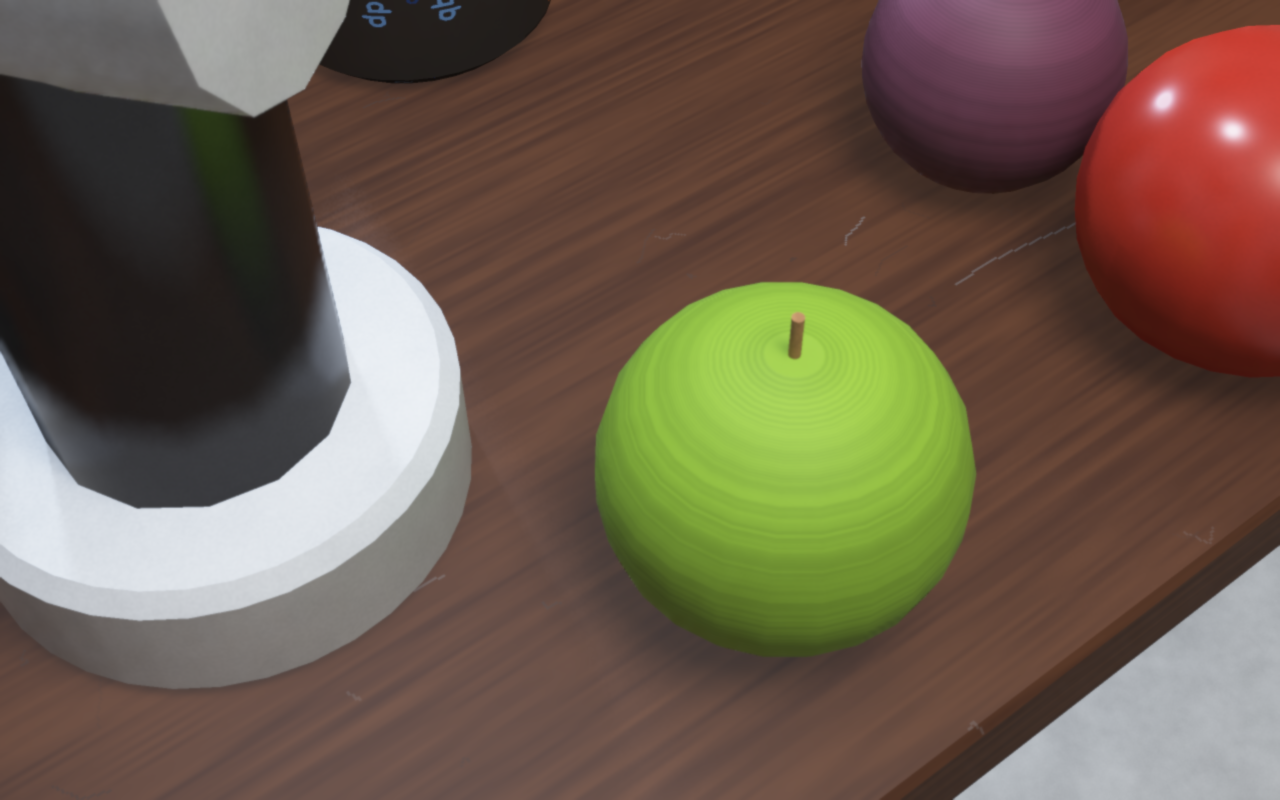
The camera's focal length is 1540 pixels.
* **the spot at (x=88, y=167) z-depth:** 23.8 cm.
* **additional distance the spot at (x=426, y=71) beyond the spot at (x=1249, y=218):** 11.5 cm.
* **the spot at (x=822, y=578) depth:** 27.8 cm.
